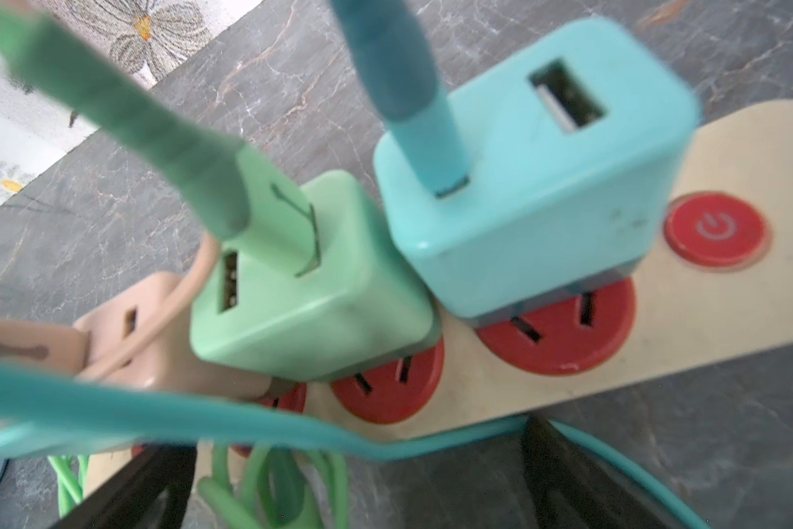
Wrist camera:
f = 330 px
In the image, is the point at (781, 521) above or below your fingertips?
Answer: below
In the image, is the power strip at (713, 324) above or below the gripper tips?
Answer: above
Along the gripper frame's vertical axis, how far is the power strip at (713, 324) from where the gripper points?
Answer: 3.3 centimeters up
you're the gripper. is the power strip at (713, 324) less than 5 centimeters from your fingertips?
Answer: nope
